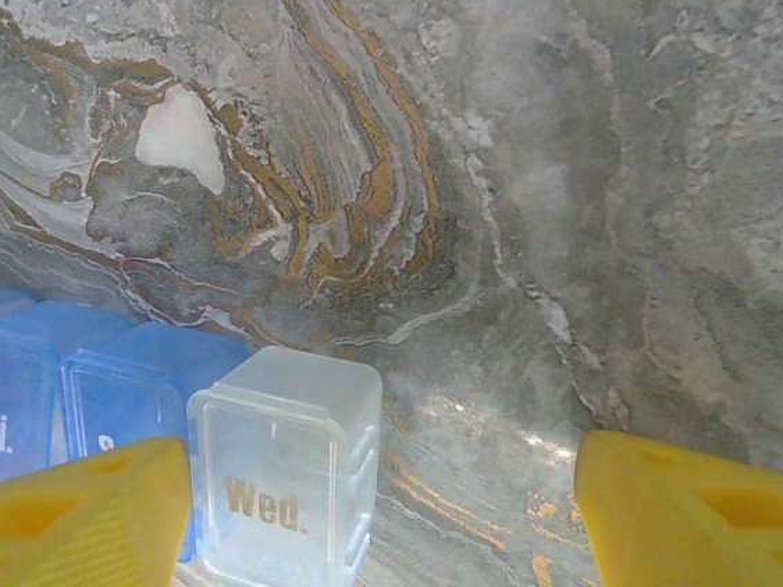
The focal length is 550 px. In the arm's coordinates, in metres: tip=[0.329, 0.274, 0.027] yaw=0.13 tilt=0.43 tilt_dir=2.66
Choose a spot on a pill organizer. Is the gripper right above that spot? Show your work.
Pill organizer: at (131, 384)
Spot straight below the gripper: (384, 459)
Offset right in the image ≈ -0.043 m
Offset up in the image ≈ 0.013 m
Image right, in the arm's axes = (cos(yaw), sin(yaw)) = (cos(0.13), sin(0.13)) = (0.992, 0.130)
Image up, in the arm's axes = (-sin(yaw), cos(yaw)) = (-0.130, 0.992)
Move = offset right · image right + offset up · image up = -0.043 · (0.992, 0.130) + 0.013 · (-0.130, 0.992) = (-0.044, 0.007) m
Target = tip + move = (0.329, 0.274) + (-0.044, 0.007) = (0.285, 0.281) m
Distance to move = √((-0.044)² + 0.007²) = 0.045 m
Lined up (within 0.02 m)? 0.045 ≥ 0.02, so no
